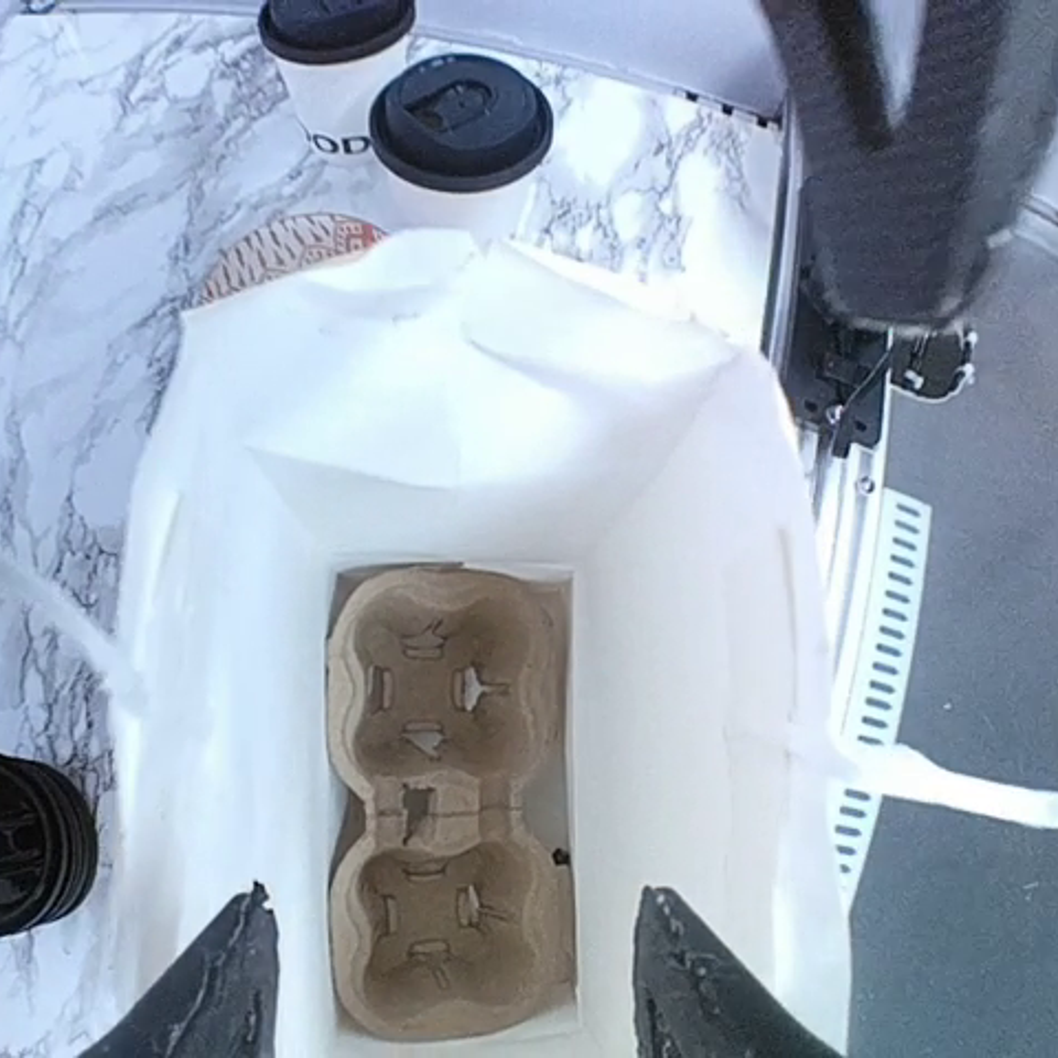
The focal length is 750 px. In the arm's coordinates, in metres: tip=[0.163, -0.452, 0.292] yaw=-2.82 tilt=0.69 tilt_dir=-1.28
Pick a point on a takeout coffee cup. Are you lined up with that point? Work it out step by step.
Takeout coffee cup: at (461, 126)
Spot straight below the gripper: (446, 798)
Gap right in the image: about 0.010 m
Gap up in the image: about 0.291 m
Image right, in the arm's axes = (cos(yaw), sin(yaw)) = (cos(-2.82), sin(-2.82)) = (-0.949, -0.316)
Image up, in the arm's axes = (-sin(yaw), cos(yaw)) = (0.316, -0.949)
Move = gap right * image right + gap up * image up = 0.010 * (-0.949, -0.316) + 0.291 * (0.316, -0.949) = (0.082, -0.279) m
Goal = tip + move = (0.163, -0.452) + (0.082, -0.279) = (0.245, -0.731) m
Distance to move = sqrt(0.082^2 + (-0.279)^2) = 0.291 m
Lined up (within 0.02 m)? 0.291 >= 0.02, so no
